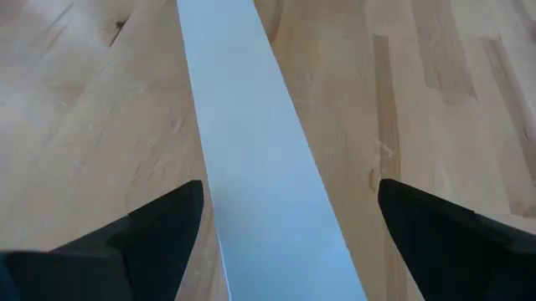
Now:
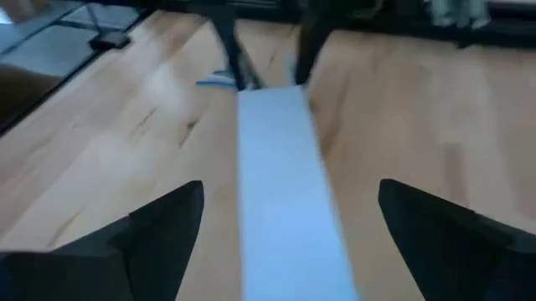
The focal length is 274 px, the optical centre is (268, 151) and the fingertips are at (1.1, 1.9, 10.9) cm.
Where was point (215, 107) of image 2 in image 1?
[145, 5]
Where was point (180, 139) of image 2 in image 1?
[108, 40]
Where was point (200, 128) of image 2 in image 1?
[131, 26]
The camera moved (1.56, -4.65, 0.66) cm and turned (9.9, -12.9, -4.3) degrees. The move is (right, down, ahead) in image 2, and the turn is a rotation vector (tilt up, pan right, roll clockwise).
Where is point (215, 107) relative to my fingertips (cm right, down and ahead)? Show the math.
In image 1: (145, 5)
Lens distortion: small
Corrected for the turn = (145, 5) rotated by (-9.9, 12.9, 4.3) degrees = (227, 63)
Parallax in y = 63 - 107 = -44 px
Pixels from centre = 63 - 151 = -88 px
Depth = (focal length × move down - pixels from centre × move ahead) / parallax = (274 × (-4.65) - (-88) × 0.66) / (-44) = (-1274.1 - (-58.08)) / (-44) = -1216.02 / (-44) = 27.6 cm
Right of the camera = (x - centre x) × depth / focal length = (215 - 268) × 27.6 / 274 = -5.3 cm
Down from the camera = (y - centre y) × depth / focal length = (107 - 151) × 27.6 / 274 = -4.4 cm
Offset = (right, down, depth) - fingertips = (-5.3, -4.4, 27.6) - (1.1, 1.9, 10.9) = (-6.4, -6.3, 16.7) cm
Would the fingertips close on that exact spot? no
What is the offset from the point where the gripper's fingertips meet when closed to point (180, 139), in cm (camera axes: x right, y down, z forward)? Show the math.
In image 1: (108, 40)
Lens distortion: small
Corrected for the turn = (108, 40) rotated by (-9.9, 12.9, 4.3) degrees = (194, 92)
Parallax in y = 92 - 139 = -47 px
Pixels from centre = 92 - 151 = -59 px
Depth = (focal length × move down - pixels from centre × move ahead) / parallax = (274 × (-4.65) - (-59) × 0.66) / (-47) = (-1274.1 - (-38.94)) / (-47) = -1235.16 / (-47) = 26.3 cm
Right of the camera = (x - centre x) × depth / focal length = (180 - 268) × 26.3 / 274 = -8.4 cm
Down from the camera = (y - centre y) × depth / focal length = (139 - 151) × 26.3 / 274 = -1.2 cm
Offset = (right, down, depth) - fingertips = (-8.4, -1.2, 26.3) - (1.1, 1.9, 10.9) = (-9.5, -3.1, 15.4) cm
Would the fingertips close on that exact spot? no
